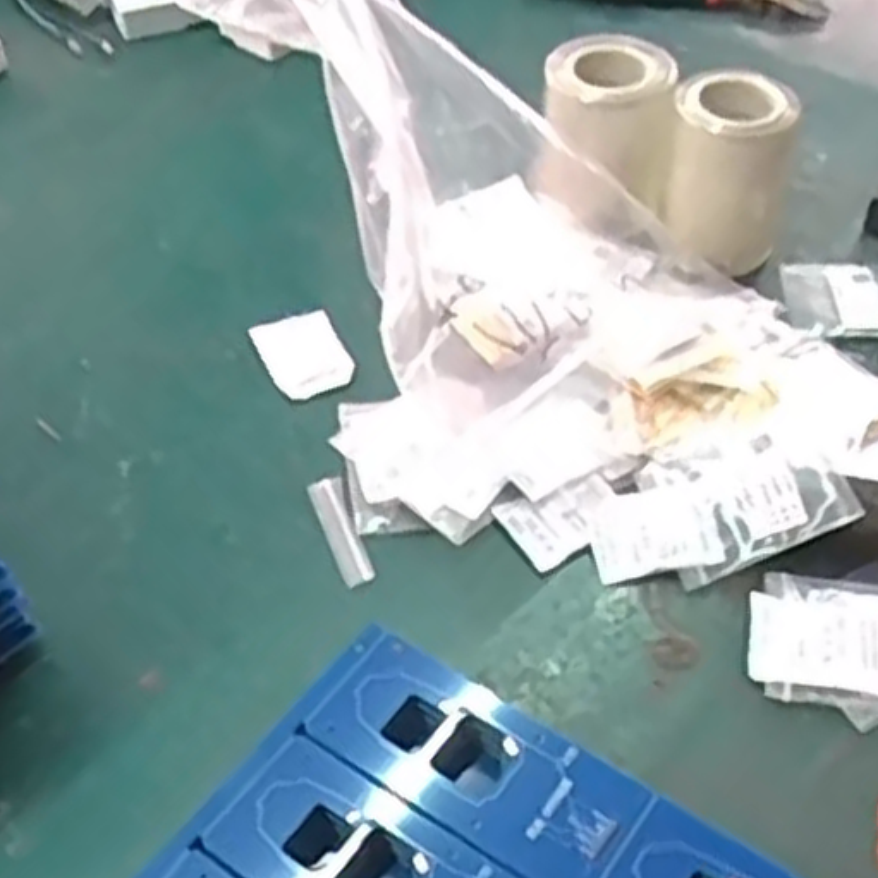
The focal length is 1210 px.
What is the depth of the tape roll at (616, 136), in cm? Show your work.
Edge pixels: (608, 34), (608, 232)
Physical size ≈ 8.1 cm
Size in pixels = 232 − 34 = 198 px
Distance = focal length × physical size ÷ size in pixels = 1210 × 8.1 ÷ 198 = 49.5 cm
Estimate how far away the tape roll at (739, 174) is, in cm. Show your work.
Edge pixels: (753, 70), (718, 270)
Physical size ≈ 8.1 cm
Size in pixels = √((753 − 718)² + (270 − 70)²) = 203 px
Distance = focal length × physical size ÷ size in pixels = 1210 × 8.1 ÷ 203 = 48.3 cm
